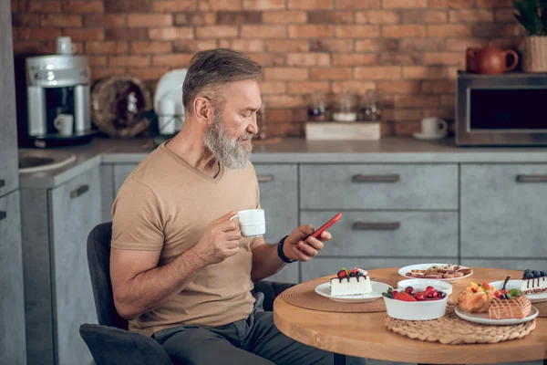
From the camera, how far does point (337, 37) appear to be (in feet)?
14.7

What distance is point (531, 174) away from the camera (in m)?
3.82

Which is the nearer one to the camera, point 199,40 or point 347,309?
point 347,309

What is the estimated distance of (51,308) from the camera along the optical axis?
127 inches

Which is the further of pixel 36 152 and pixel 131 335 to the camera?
pixel 36 152

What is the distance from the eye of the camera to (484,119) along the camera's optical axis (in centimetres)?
397

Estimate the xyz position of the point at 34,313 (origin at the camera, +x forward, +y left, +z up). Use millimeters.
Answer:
(3230, 885, -484)

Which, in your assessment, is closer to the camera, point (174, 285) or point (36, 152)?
point (174, 285)

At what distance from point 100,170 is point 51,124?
1.25ft

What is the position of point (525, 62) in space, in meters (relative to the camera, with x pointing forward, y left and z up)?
(4.09, -1.18, 0.56)

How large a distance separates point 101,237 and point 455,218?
1.94m

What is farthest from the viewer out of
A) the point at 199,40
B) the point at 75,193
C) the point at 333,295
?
the point at 199,40

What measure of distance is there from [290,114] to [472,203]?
116 cm

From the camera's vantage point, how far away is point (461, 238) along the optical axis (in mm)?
3904

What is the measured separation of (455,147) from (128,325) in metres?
2.06

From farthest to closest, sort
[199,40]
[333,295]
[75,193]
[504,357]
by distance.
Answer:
[199,40] → [75,193] → [333,295] → [504,357]

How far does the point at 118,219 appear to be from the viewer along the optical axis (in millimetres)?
2264

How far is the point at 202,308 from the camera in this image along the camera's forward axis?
2373mm

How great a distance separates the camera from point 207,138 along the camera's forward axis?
239cm

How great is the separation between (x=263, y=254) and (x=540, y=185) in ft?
5.67

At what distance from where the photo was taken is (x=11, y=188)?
10.1 feet

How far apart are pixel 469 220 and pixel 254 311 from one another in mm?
1644

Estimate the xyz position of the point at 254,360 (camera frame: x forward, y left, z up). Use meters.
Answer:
(2.16, 0.05, -0.44)
